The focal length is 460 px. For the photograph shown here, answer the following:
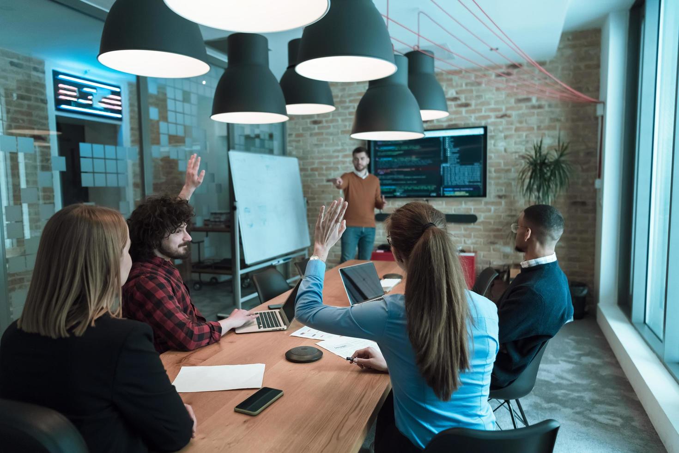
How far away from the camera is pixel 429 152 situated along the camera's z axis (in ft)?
18.3

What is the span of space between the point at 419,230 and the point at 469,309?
0.27 m

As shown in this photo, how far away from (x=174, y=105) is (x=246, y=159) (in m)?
0.86

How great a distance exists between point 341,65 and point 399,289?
1549 millimetres

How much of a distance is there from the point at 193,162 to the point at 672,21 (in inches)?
137

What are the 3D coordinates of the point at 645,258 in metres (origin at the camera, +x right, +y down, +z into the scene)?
(2.56, 0.26, 3.81)

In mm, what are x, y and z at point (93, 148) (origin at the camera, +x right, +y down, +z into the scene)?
(-1875, -597, 3479)

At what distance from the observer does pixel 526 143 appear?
5.17 meters

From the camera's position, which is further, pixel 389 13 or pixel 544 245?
pixel 389 13

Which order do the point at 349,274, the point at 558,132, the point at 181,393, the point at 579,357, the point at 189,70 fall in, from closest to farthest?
1. the point at 181,393
2. the point at 189,70
3. the point at 349,274
4. the point at 579,357
5. the point at 558,132

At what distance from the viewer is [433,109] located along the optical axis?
3004mm

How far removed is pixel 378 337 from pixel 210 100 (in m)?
4.19

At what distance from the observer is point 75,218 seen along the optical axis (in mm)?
1131

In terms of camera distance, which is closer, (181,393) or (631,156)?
(181,393)

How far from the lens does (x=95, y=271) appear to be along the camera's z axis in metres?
1.11

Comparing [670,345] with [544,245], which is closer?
[544,245]

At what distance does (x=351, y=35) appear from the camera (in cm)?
160

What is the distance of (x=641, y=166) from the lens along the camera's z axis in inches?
151

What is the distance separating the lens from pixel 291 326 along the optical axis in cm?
220

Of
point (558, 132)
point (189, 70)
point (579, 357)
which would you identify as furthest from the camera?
point (558, 132)

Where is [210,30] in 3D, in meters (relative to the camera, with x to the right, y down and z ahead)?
(-1.21, -1.84, 4.28)

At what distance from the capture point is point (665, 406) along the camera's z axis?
243 centimetres

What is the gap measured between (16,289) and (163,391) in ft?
8.69
